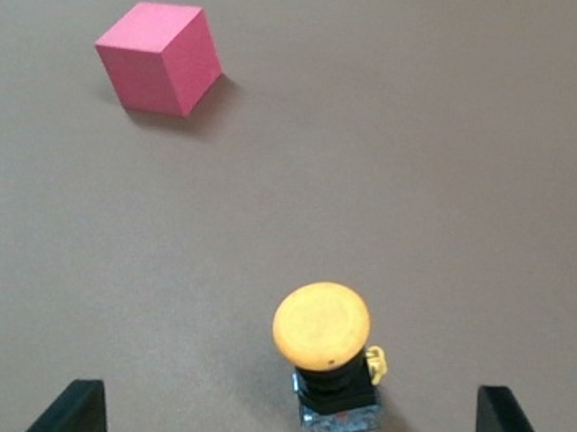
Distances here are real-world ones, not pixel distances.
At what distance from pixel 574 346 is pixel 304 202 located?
6.93 inches

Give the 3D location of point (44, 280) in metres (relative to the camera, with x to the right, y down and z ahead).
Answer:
(-0.147, 0.038, 0.394)

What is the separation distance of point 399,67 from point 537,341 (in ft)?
0.801

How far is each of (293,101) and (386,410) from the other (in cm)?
24.7

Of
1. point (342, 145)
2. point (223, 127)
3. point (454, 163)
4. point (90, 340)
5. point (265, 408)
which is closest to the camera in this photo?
point (265, 408)

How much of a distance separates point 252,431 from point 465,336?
0.113m

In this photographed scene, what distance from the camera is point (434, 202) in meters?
0.376

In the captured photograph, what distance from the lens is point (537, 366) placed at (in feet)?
0.972

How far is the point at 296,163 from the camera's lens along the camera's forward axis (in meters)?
0.421

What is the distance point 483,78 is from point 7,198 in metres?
0.348

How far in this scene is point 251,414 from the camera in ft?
1.015

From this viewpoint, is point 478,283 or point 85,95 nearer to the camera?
point 478,283

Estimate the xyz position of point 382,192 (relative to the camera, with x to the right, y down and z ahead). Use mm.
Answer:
(59, -15, 389)

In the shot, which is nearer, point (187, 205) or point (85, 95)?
point (187, 205)

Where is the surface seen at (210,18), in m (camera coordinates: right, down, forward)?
(-0.070, -0.179, 0.569)

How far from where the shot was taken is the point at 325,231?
1.238 ft

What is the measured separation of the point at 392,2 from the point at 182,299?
0.326 meters

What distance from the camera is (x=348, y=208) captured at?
0.386 m

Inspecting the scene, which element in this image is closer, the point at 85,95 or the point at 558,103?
the point at 558,103

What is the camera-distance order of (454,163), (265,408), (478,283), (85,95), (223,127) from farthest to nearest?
(85,95) > (223,127) > (454,163) > (478,283) > (265,408)

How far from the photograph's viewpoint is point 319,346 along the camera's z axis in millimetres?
242

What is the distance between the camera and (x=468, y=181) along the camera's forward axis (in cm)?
38.2

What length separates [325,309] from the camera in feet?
0.823
